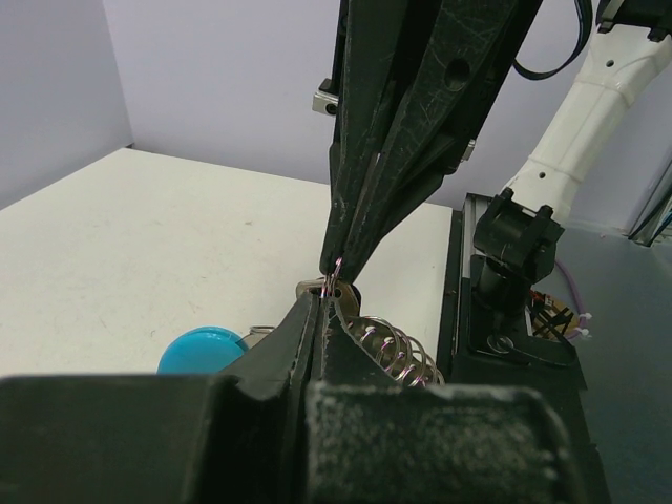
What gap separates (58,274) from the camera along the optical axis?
538 mm

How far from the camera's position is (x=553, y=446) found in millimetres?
31

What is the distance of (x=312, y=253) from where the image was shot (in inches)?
24.19

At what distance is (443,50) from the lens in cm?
13.3

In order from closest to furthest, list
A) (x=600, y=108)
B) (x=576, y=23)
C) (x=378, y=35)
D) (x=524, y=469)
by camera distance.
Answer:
1. (x=524, y=469)
2. (x=378, y=35)
3. (x=600, y=108)
4. (x=576, y=23)

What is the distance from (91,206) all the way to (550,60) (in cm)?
77.3

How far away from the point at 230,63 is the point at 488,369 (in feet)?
2.259

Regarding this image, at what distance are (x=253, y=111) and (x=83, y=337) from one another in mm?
532

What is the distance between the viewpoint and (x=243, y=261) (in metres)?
0.586

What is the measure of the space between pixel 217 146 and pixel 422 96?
0.814m

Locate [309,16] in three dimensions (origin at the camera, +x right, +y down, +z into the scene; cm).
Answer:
(-4.2, -40.6, 69.1)

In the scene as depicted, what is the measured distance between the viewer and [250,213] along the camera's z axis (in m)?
0.696

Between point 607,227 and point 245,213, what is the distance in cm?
64.0

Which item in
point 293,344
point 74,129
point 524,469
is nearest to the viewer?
point 524,469

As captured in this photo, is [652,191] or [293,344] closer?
[293,344]

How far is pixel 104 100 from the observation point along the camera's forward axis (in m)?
0.828

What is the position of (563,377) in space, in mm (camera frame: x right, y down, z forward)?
(255, 134, 455)

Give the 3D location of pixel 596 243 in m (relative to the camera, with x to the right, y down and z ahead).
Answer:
(0.447, -0.023, 0.694)

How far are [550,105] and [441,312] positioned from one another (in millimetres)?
409

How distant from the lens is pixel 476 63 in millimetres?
132

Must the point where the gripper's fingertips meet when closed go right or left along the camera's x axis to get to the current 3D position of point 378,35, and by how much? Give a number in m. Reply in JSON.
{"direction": "right", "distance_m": 0.020}

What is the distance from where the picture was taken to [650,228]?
68.0cm

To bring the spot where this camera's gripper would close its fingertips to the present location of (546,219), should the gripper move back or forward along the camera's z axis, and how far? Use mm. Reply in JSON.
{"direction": "forward", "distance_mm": 275}

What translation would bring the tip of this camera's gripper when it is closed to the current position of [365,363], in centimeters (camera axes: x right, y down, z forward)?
(1.2, 0.5, -6.4)

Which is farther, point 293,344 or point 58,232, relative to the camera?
point 58,232

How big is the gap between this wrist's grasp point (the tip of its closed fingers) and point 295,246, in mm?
481
